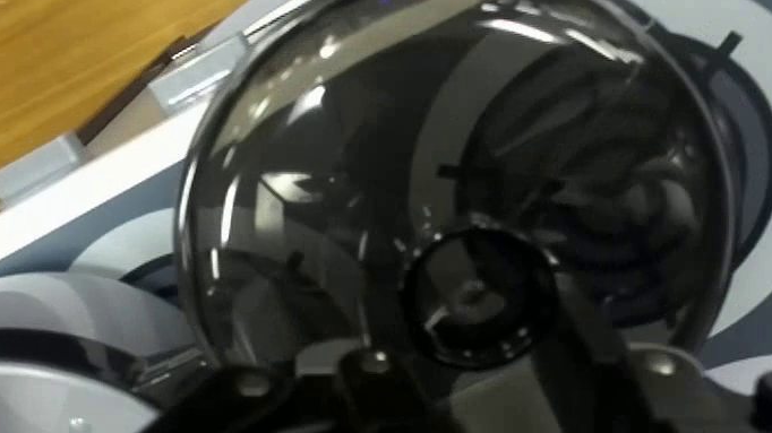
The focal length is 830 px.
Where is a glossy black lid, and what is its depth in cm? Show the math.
Position in the image: (455, 147)
Opposite edges: (189, 163), (723, 163)
Size in pixels = 723 - 189 = 534 px
Physical size ≈ 10.7 cm
Distance from the camera = focal length × physical size / size in pixels = 830 × 10.7 / 534 = 16.6 cm
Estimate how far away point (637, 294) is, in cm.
17.5
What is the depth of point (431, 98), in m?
0.160
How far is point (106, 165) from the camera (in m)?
0.227
